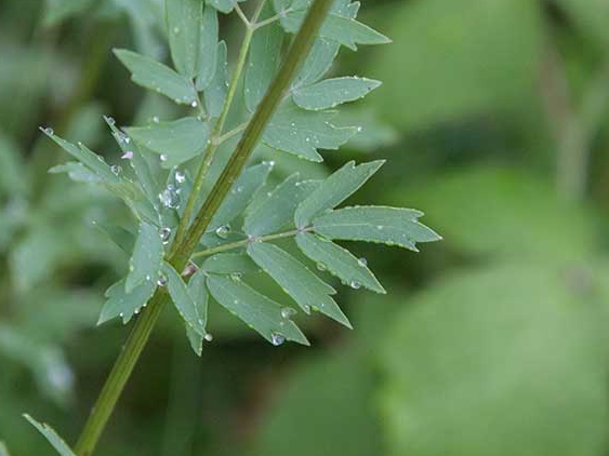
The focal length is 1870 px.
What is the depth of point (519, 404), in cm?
55.0
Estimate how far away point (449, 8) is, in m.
0.624
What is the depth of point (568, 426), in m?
0.550
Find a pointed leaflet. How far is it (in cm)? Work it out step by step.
Position in the image: (376, 226)
Edges: (314, 220), (440, 236)
Size in pixels = sqrt((440 - 314)^2 + (236 - 220)^2) = 127 px
Real size ≈ 2.3 cm
Distance = focal length * real size / size in pixels = 1870 * 2.3 / 127 = 33.9 cm
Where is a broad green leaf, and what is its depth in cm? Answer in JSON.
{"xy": [494, 393], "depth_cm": 55.0}
